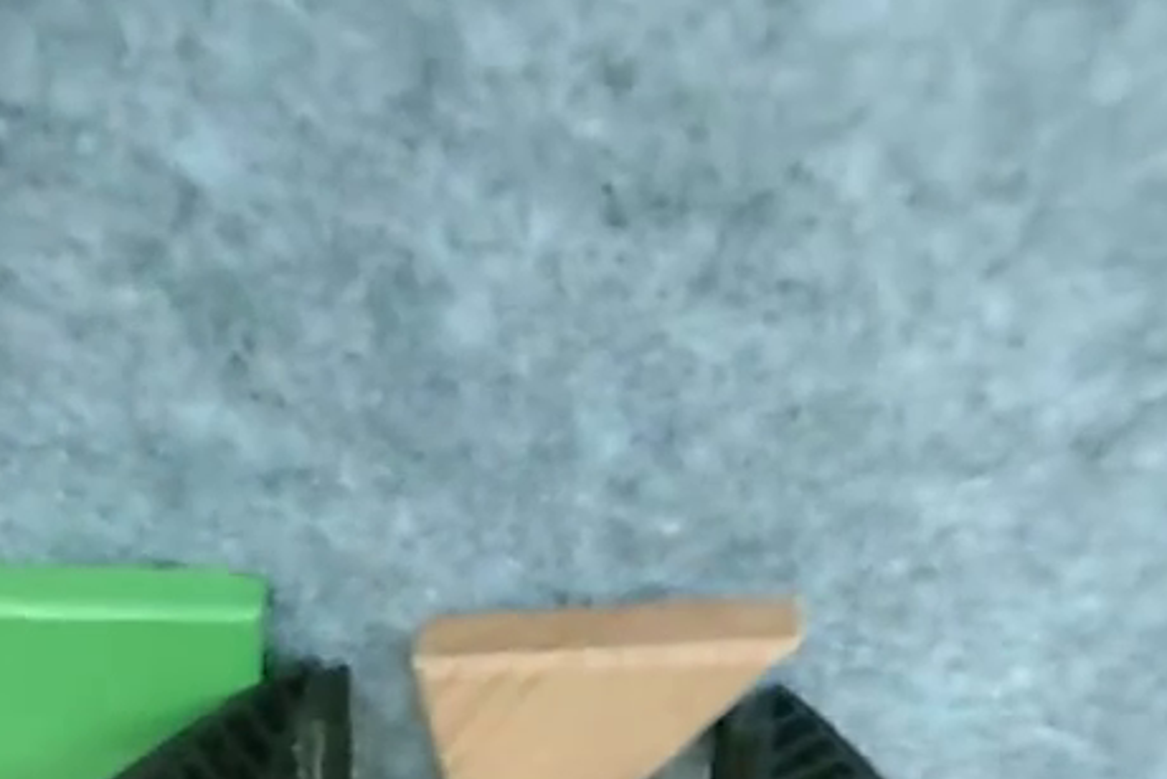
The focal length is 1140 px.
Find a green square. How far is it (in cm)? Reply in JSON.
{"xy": [64, 686], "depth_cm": 10.7}
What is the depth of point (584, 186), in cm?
9.2
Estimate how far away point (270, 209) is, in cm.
9.3
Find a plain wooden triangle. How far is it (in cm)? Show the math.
Position in the image: (556, 714)
Opposite edges: (511, 609), (655, 773)
Size in pixels = sqrt((655 - 511)^2 + (773 - 609)^2) = 218 px
Actual size ≈ 2.2 cm
Distance = focal length * actual size / size in pixels = 1140 * 2.2 / 218 = 11.5 cm
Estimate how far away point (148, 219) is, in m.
0.094
